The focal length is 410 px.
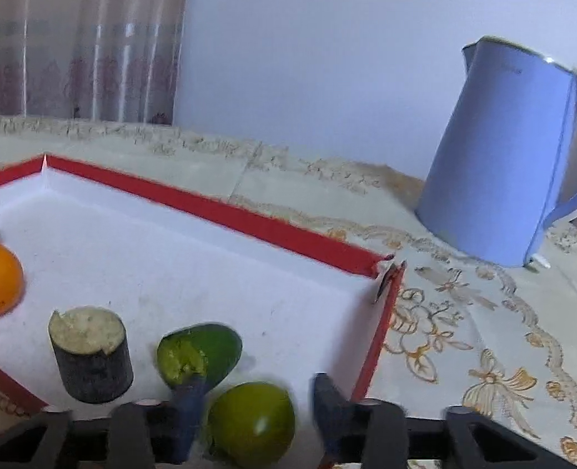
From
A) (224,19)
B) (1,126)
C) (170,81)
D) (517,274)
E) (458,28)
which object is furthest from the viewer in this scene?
(170,81)

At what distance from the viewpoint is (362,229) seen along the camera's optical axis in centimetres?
39.4

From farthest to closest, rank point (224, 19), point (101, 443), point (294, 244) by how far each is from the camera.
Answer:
point (224, 19), point (294, 244), point (101, 443)

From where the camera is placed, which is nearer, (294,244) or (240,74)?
(294,244)

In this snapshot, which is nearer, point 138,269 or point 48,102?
point 138,269

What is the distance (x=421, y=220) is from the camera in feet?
1.477

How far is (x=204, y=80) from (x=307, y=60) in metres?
0.340

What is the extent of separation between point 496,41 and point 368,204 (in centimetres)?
23.2

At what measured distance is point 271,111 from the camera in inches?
44.71

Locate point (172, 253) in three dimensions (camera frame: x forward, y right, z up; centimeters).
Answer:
(28.1, -7.9, -1.2)

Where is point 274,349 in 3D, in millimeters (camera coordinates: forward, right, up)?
(218, -7, -61)

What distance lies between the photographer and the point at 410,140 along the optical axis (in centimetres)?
100.5

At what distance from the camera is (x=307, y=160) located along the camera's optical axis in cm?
56.8

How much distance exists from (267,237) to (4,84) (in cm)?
91.4

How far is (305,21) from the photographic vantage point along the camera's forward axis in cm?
100.9

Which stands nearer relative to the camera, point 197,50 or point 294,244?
point 294,244

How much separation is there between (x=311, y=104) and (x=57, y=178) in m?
0.850

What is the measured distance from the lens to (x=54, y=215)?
29.6 cm

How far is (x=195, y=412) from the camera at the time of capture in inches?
3.92

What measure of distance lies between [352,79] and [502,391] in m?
0.931

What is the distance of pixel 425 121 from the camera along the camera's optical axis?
97.2 centimetres

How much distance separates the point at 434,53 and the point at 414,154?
10.45 inches

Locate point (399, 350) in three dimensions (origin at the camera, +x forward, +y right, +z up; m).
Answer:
(0.243, 0.068, -0.070)
